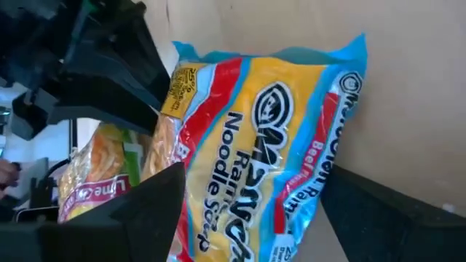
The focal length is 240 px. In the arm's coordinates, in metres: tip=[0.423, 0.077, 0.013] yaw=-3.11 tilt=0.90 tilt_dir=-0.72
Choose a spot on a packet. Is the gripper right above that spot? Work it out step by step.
Packet: pixel (262, 146)
Where the gripper would land: (255, 171)
Error right in the image ~ 0.012 m
Error up in the image ~ 0.010 m
Image right, in the arm's axes = (cos(yaw), sin(yaw)) = (cos(-3.11), sin(-3.11)) = (-1.000, -0.032)
Image up, in the arm's axes = (-sin(yaw), cos(yaw)) = (0.032, -1.000)
Move = error right * image right + error up * image up = 0.012 * (-1.000, -0.032) + 0.010 * (0.032, -1.000) = (-0.012, -0.010) m
Goal = tip + move = (0.423, 0.077) + (-0.012, -0.010) = (0.411, 0.067) m
Length of the move = sqrt((-0.012)**2 + (-0.010)**2) = 0.016 m
Lined up (within 0.02 m)? 0.016 < 0.02, so yes
